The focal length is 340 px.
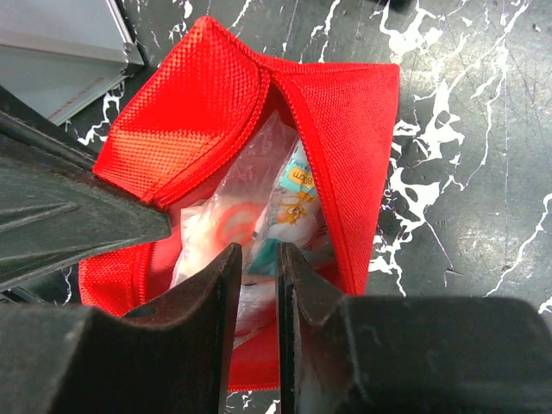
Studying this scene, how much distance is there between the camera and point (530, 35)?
0.509ft

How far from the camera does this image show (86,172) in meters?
0.116

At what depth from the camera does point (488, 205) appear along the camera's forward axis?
180mm

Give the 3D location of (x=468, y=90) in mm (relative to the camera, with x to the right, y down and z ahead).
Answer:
(97, -61, 169)

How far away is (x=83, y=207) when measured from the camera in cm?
11.8

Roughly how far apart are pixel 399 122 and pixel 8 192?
6.97 inches

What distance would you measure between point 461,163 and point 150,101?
15.8 centimetres

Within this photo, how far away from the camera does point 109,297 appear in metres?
0.140

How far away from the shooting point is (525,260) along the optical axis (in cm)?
18.1

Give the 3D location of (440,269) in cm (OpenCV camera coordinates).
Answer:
(9.7, 3.5, 19.9)

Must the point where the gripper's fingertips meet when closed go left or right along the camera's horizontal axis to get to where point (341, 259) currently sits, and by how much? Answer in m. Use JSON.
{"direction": "right", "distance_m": 0.032}

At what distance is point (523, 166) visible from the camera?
170 millimetres

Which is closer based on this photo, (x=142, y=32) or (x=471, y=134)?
(x=471, y=134)

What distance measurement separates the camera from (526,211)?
0.573 ft

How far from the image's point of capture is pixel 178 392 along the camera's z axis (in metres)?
0.060

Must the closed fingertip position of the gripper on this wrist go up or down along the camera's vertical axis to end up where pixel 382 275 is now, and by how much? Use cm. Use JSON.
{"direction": "down", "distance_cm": 2.4}

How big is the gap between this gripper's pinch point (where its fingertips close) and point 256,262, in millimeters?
8

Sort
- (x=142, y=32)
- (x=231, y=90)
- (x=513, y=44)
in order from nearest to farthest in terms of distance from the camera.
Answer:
(x=231, y=90) < (x=513, y=44) < (x=142, y=32)

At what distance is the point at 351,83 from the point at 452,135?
0.275 ft

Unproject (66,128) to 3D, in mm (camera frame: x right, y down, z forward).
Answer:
(-173, -68, 277)

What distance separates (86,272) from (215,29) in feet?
0.348

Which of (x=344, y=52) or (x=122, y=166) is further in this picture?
(x=344, y=52)

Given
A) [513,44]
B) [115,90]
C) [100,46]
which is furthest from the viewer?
[115,90]

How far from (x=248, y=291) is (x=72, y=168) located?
82mm

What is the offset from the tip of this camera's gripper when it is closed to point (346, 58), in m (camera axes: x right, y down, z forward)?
(0.046, -0.101, 0.037)

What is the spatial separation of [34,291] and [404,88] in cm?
40.7

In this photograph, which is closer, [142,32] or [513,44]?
[513,44]
